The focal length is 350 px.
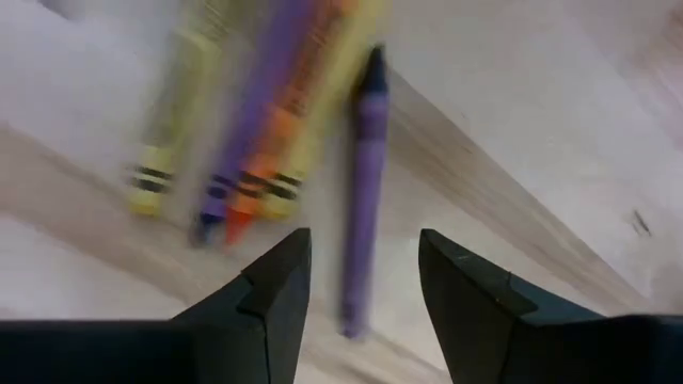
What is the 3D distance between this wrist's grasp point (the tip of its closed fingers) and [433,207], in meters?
0.024

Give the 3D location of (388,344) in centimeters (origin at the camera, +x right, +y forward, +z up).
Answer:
(1.8, 12.9, -5.8)

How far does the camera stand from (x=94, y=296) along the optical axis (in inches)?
4.29

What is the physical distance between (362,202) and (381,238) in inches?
0.61

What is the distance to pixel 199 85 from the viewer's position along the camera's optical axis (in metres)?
0.092

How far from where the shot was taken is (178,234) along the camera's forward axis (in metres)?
0.106

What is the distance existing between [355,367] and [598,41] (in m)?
0.136

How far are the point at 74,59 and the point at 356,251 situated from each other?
95mm

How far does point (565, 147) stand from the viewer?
0.372 feet

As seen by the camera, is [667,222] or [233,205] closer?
[233,205]

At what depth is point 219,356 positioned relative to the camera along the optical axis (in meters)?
0.039

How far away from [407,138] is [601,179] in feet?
0.237

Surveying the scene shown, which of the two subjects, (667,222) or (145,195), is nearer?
(145,195)

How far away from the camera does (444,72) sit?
0.332ft

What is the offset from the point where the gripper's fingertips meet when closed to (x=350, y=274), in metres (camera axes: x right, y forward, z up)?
(-0.007, 0.009, -0.010)

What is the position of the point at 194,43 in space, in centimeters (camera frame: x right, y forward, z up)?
(-3.7, 8.9, 3.8)

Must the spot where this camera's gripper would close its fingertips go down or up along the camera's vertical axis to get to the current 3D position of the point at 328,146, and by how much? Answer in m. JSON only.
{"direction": "up", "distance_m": 0.031}

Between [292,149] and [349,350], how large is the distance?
0.079m

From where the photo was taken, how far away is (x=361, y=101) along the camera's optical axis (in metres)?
0.098

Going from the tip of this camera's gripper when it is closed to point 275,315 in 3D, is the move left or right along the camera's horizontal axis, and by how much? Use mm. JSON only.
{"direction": "left", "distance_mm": 22}

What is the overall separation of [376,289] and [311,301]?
0.023m

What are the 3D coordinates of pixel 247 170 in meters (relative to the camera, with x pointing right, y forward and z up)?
(-0.026, 0.095, 0.005)

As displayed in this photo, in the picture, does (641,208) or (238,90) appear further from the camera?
(641,208)

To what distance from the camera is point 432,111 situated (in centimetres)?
10.4

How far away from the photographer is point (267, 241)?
0.110 meters
